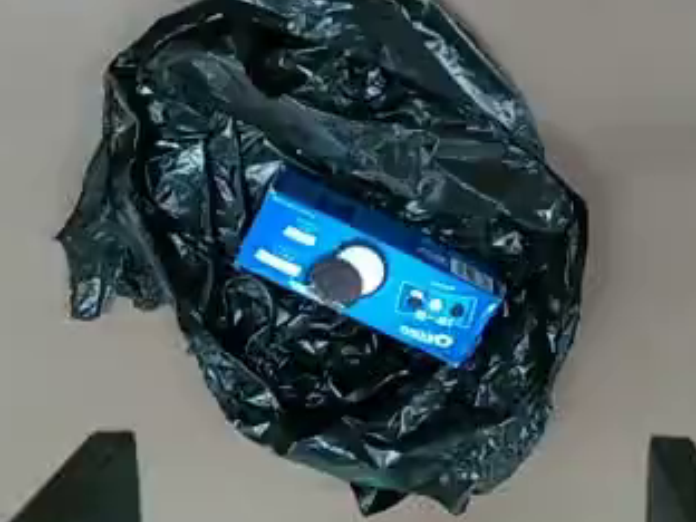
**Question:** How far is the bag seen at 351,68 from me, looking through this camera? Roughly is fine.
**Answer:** 52 cm

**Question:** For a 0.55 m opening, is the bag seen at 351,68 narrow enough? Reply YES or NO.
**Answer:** YES

